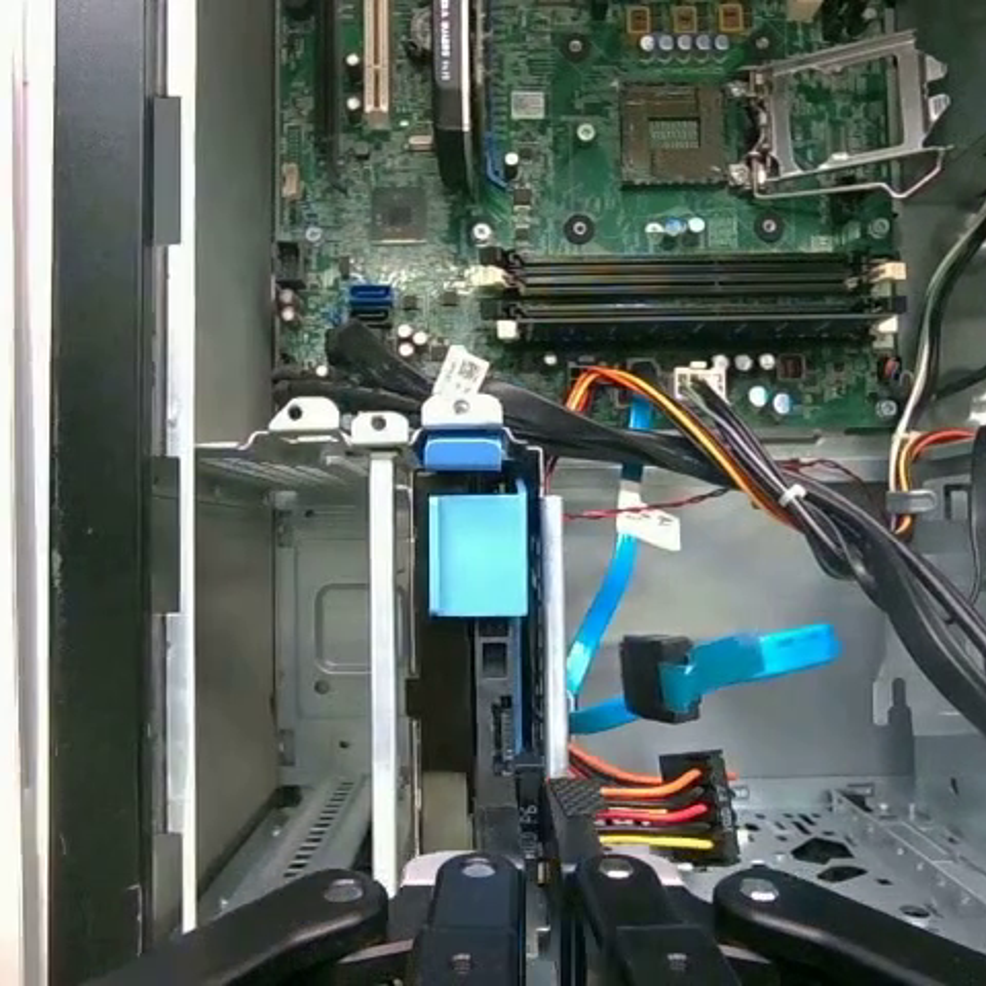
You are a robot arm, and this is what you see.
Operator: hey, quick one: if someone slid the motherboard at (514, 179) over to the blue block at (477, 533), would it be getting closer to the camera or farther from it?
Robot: closer
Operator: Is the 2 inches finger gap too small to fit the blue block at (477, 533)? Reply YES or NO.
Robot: NO
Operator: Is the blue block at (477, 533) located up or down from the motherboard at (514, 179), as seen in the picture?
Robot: down
